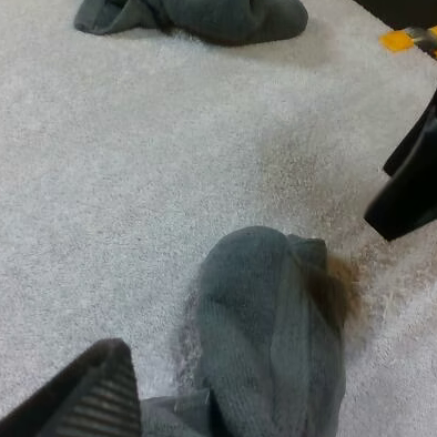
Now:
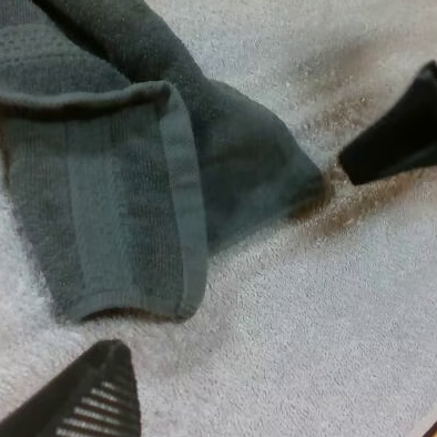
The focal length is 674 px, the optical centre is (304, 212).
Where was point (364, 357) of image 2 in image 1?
out of view
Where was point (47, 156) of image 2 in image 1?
hidden
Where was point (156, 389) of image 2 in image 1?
out of view
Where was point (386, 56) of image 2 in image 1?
hidden
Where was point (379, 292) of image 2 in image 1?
[435, 431]
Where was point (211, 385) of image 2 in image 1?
out of view
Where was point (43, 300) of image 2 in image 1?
out of view
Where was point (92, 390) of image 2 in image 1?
on the gripper
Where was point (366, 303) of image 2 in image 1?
out of view
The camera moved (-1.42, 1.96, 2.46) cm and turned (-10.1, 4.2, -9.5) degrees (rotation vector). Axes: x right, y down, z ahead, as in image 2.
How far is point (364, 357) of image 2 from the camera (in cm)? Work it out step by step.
Match in image 1: out of view, so can't triangulate
Depth ≈ 39.5 cm
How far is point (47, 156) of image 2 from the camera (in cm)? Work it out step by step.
Match in image 1: hidden, so can't triangulate
Depth ≈ 37.0 cm
